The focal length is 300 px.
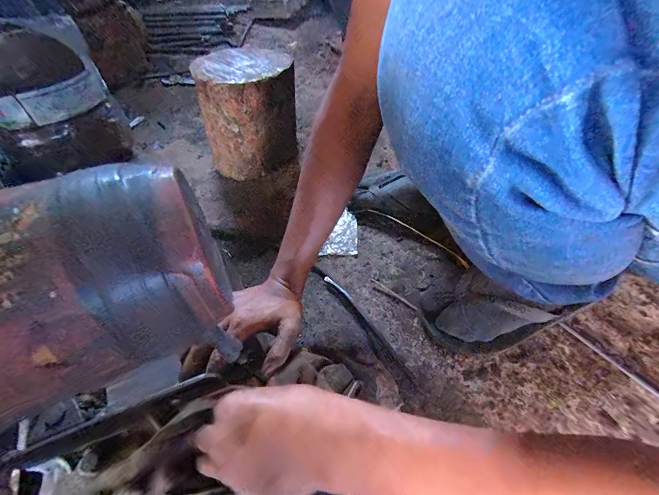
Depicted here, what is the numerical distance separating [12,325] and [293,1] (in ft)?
5.268

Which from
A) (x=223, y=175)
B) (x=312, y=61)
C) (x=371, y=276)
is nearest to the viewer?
(x=371, y=276)

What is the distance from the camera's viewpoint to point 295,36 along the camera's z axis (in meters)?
1.230

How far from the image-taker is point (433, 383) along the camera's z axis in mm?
388

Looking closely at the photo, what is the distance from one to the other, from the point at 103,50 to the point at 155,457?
1202 millimetres

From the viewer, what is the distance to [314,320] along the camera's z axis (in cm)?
44.9

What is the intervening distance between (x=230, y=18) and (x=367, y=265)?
1380 millimetres

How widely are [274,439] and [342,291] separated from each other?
28.6 cm

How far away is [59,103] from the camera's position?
0.569m

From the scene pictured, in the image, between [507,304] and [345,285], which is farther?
[345,285]

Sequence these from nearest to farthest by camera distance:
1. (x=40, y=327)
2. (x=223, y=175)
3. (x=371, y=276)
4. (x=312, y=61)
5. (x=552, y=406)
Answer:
(x=40, y=327) < (x=552, y=406) < (x=371, y=276) < (x=223, y=175) < (x=312, y=61)

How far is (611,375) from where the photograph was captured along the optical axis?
385mm

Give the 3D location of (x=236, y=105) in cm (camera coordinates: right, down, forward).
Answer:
(-16.5, -25.2, 53.8)

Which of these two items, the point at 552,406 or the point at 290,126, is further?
the point at 290,126

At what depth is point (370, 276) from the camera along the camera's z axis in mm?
492

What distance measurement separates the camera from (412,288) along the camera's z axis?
46.9 centimetres

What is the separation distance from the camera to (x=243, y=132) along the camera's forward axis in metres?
0.581

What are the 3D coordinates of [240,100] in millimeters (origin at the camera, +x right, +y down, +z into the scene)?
(-157, -258, 531)

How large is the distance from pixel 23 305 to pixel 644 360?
611mm

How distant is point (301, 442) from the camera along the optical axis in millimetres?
199

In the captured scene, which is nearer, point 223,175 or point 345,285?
point 345,285

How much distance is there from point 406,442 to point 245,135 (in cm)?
56.3

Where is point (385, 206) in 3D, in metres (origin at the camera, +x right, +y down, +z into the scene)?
(0.105, -0.076, 0.564)
